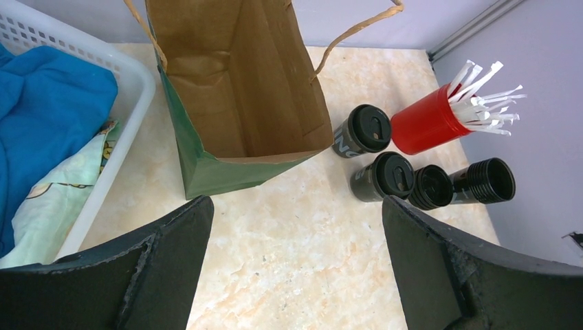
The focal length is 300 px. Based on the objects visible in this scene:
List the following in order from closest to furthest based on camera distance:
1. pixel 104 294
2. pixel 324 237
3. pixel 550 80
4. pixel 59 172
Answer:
pixel 104 294
pixel 59 172
pixel 324 237
pixel 550 80

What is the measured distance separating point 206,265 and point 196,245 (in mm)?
345

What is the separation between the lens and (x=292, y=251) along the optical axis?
50.3 centimetres

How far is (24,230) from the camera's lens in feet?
0.89

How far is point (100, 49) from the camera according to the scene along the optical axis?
35.8 cm

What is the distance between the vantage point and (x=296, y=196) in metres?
0.53

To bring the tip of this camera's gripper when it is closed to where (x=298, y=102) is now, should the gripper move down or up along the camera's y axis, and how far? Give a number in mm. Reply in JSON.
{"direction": "up", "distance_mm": 82}

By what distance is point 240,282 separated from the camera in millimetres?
454

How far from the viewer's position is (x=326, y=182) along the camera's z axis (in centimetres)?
56.8

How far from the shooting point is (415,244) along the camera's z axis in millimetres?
108

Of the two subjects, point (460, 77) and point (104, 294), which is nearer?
point (104, 294)

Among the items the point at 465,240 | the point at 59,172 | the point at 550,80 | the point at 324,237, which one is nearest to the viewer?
the point at 465,240

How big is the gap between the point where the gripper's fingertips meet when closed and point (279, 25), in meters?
0.21

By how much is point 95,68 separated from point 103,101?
43 millimetres

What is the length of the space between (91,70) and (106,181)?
0.15 m

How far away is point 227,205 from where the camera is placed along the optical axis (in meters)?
0.48

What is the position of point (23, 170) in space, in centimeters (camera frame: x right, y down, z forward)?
(-28.4, 0.6, 30.6)

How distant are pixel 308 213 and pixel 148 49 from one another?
0.39m

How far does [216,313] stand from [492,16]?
2.869 feet

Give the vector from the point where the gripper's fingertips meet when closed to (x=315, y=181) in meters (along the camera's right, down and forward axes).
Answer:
(0.037, 0.012, 0.410)

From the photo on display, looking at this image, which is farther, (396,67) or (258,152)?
(396,67)

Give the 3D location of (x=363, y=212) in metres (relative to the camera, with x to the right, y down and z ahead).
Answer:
(0.132, 0.093, 0.587)

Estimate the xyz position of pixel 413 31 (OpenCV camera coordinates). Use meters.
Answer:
(0.290, -0.330, 0.730)

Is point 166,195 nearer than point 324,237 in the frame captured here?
Yes

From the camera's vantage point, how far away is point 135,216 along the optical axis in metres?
0.42

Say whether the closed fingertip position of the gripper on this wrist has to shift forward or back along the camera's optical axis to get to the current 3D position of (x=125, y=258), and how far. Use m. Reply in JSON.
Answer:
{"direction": "back", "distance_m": 0.073}

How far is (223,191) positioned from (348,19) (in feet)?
1.42
